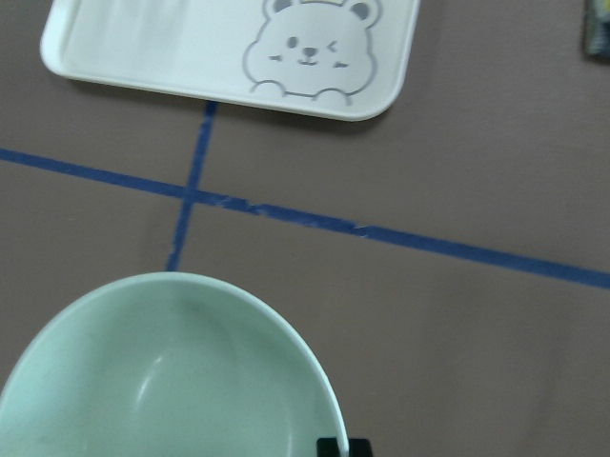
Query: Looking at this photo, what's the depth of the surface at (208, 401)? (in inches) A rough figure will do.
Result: Around 8 inches
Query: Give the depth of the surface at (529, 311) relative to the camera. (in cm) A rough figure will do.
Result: Around 28 centimetres
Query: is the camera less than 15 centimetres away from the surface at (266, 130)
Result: Nope
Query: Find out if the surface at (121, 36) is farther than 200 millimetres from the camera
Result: Yep
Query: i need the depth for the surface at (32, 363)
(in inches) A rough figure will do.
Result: Around 7 inches
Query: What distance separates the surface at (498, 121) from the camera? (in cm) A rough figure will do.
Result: Around 30 centimetres
